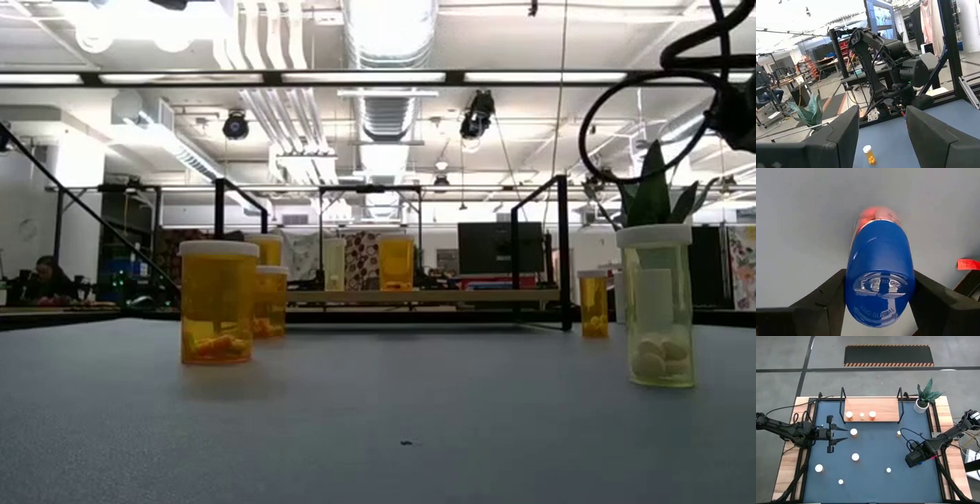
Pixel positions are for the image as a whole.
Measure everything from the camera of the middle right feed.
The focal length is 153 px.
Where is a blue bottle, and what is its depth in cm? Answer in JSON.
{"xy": [878, 269], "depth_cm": 7.5}
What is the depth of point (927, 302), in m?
0.076
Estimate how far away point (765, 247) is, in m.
0.168
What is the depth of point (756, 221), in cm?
15.6
